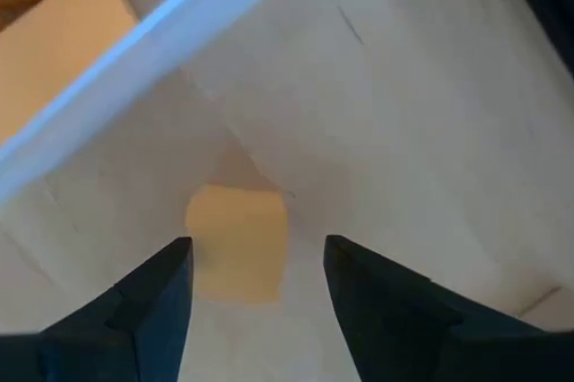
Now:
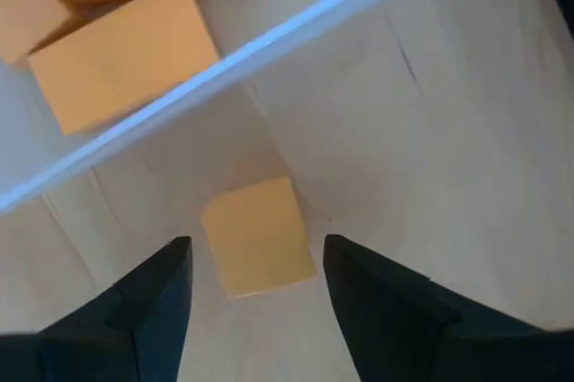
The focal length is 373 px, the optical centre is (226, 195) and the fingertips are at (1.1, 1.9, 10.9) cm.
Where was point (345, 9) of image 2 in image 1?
out of view
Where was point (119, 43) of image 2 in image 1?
[42, 42]
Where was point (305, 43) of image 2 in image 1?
[242, 18]
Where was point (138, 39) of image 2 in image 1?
[61, 34]
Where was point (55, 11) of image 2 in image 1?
out of view
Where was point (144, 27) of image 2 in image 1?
[65, 21]
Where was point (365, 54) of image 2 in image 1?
[306, 22]
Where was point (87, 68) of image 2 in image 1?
[13, 74]
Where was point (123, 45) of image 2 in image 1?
[47, 42]
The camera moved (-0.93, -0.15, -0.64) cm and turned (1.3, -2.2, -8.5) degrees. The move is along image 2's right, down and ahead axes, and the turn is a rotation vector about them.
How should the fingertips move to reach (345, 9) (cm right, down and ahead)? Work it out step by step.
In image 1: out of view, so can't triangulate
Estimated depth ≈ 12.0 cm
Right of the camera = (x - centre x) * depth / focal length = (345 - 226) * 12.0 / 373 = 3.8 cm
Down from the camera = (y - centre y) * depth / focal length = (9 - 195) * 12.0 / 373 = -6.0 cm
From the fingertips = (right, down, depth) - fingertips = (3.8, -6.0, 12.0) - (1.1, 1.9, 10.9) = (2.7, -7.9, 1.1) cm
Between the fingers? no
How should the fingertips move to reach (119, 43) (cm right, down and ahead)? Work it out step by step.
In image 1: (42, 42)
Lens distortion: small
Corrected for the turn = (42, 42) rotated by (-1.3, 2.2, 8.5) degrees = (84, 31)
Disparity in x = 84 - 119 = -35 px
Pixels from centre = 84 - 226 = -142 px
Depth = (focal length * move right - pixels from centre * move ahead) / disparity = (373 * (-0.93) - (-142) * (-0.64)) / (-35) = (-346.89 - 90.88) / (-35) = -437.77 / (-35) = 12.5 cm
Right of the camera = (x - centre x) * depth / focal length = (119 - 226) * 12.5 / 373 = -3.6 cm
Down from the camera = (y - centre y) * depth / focal length = (43 - 195) * 12.5 / 373 = -5.1 cm
From the fingertips = (right, down, depth) - fingertips = (-3.6, -5.1, 12.5) - (1.1, 1.9, 10.9) = (-4.7, -7.0, 1.6) cm
Between the fingers? no
